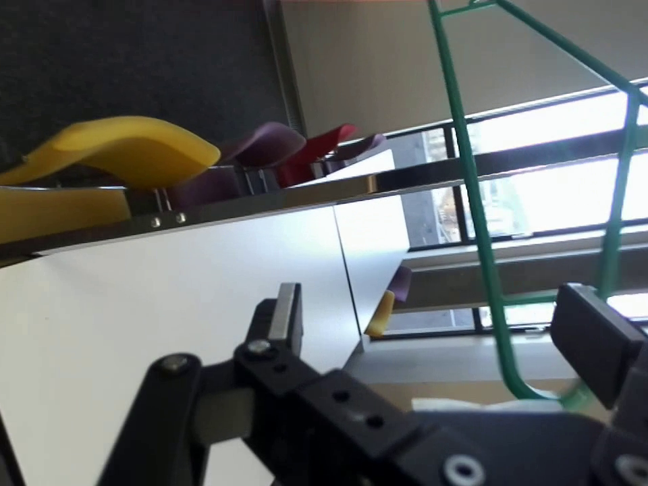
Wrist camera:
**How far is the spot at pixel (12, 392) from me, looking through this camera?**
656 millimeters or so.

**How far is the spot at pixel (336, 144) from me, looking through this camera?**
2232 millimeters or so.

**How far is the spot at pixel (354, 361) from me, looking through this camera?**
3941 millimeters or so.

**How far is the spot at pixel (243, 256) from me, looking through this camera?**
1264 millimeters or so.

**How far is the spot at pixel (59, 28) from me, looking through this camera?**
1721 millimeters or so.

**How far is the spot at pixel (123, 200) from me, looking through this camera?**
1325 millimeters or so.

